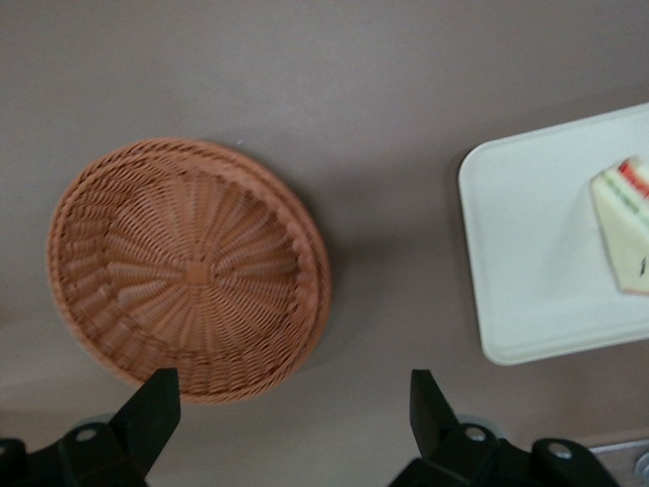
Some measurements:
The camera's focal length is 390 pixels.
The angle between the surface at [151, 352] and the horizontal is 53 deg.
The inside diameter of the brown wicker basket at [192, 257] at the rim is 27 centimetres.
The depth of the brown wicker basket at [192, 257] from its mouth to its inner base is 5 centimetres.
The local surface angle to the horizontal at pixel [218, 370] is 54 deg.
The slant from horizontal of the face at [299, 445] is 0 deg.
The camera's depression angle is 73 deg.
